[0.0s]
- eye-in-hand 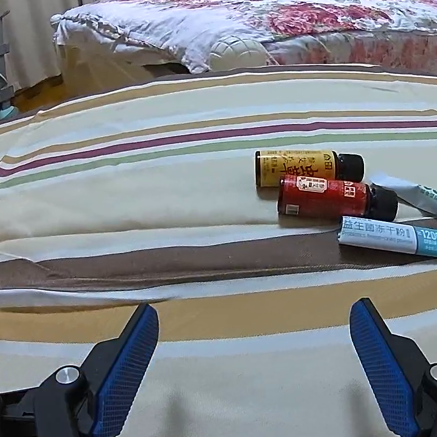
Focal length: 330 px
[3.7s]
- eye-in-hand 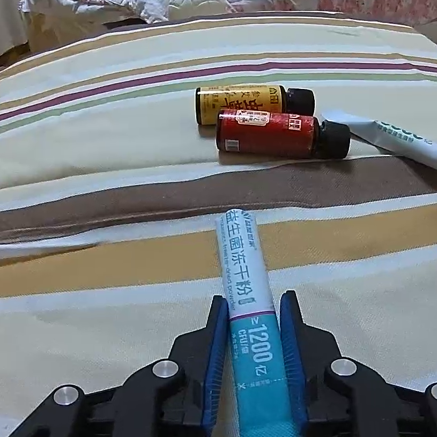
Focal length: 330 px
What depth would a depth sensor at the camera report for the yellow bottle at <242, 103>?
18.2 cm
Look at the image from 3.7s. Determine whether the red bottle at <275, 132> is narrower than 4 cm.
yes
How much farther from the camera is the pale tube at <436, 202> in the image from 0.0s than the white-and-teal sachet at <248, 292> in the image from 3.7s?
6.8 cm
